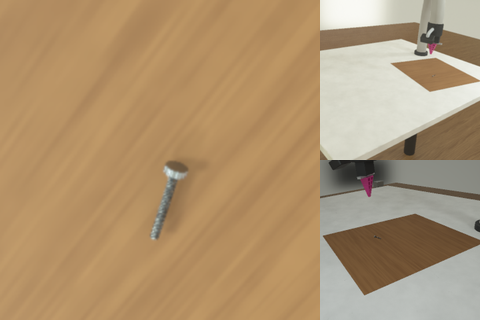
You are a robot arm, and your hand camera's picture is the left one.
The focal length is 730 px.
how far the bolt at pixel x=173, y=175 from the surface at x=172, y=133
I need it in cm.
1.2cm.

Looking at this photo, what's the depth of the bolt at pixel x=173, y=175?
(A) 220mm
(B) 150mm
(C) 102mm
A

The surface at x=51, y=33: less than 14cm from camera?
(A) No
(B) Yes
A

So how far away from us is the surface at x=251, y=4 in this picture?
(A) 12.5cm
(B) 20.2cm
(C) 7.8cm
B

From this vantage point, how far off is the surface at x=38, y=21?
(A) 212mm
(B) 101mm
A

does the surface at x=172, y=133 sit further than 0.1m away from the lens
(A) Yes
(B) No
A

